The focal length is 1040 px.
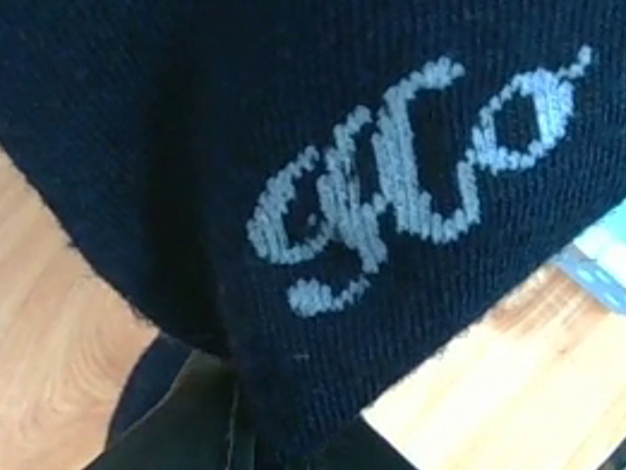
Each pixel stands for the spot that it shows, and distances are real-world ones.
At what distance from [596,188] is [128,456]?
0.153 ft

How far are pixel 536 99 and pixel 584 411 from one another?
1.192 ft

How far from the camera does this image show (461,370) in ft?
1.339

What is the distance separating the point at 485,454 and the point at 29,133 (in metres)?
0.351

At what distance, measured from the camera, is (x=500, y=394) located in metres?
0.412

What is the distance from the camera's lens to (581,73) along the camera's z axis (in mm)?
77

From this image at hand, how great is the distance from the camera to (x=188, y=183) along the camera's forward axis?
3.41 inches

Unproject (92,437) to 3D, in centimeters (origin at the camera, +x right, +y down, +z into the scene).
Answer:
(-8.0, 7.3, 37.4)

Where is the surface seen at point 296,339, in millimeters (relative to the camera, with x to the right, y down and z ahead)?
(-2, 9, 88)

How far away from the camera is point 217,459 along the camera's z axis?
0.305 ft

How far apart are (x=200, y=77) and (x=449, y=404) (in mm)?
340

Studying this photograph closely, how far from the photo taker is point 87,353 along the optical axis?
375 mm

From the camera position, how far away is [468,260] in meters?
0.085

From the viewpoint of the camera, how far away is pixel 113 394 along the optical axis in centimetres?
37.6

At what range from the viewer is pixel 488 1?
0.074m

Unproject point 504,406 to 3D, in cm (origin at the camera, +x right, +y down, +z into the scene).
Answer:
(7.5, 6.7, 41.2)
